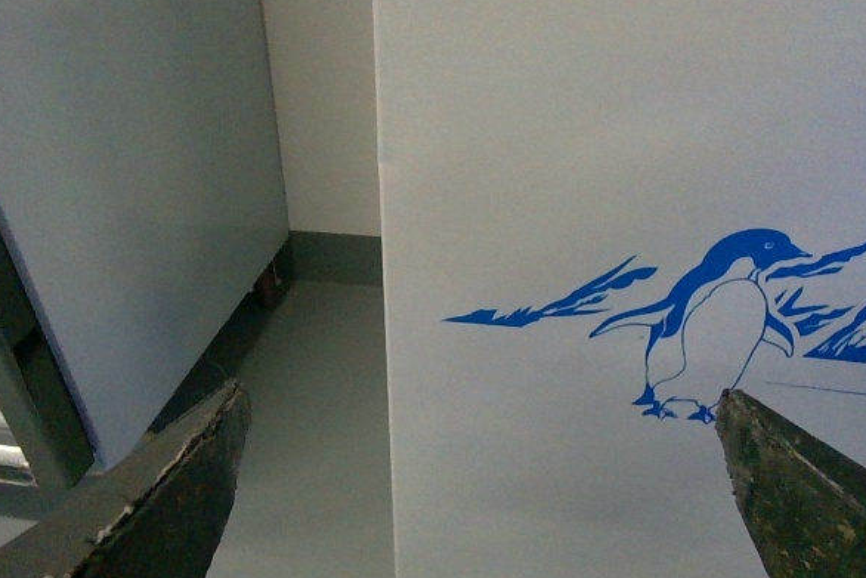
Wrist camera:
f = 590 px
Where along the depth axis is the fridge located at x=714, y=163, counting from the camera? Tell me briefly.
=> 0.270 meters, roughly.
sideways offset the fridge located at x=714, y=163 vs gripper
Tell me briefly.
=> 0.123 meters to the right.
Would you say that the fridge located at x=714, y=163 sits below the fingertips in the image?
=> No.
